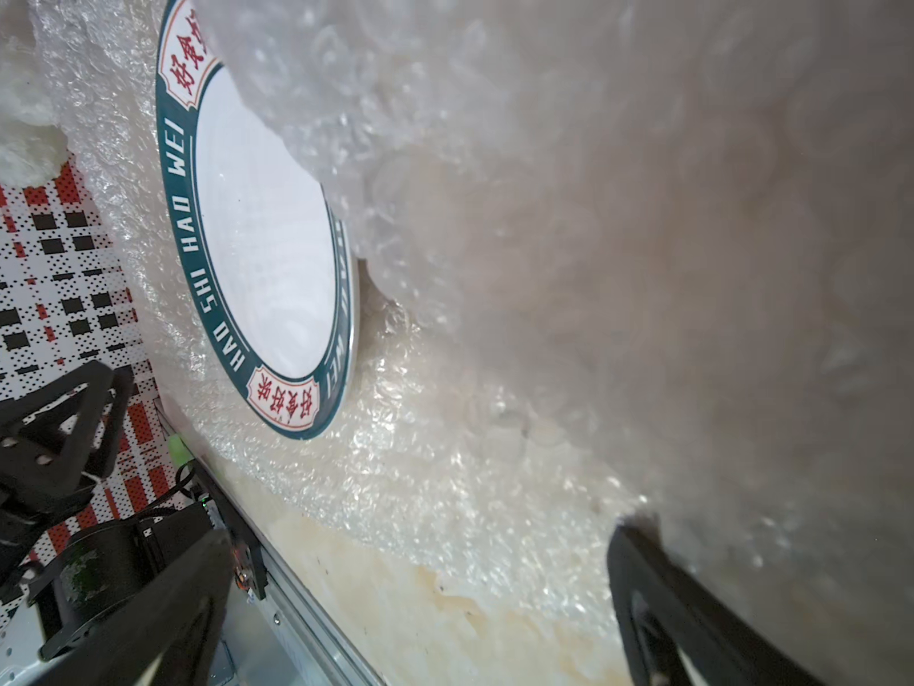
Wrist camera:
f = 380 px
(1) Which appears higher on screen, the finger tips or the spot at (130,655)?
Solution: The finger tips.
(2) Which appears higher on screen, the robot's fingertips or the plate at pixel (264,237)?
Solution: The plate at pixel (264,237).
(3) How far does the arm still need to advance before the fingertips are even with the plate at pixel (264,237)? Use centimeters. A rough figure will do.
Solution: Approximately 12 centimeters.
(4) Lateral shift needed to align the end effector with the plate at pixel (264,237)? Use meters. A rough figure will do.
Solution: 0.07 meters to the left.
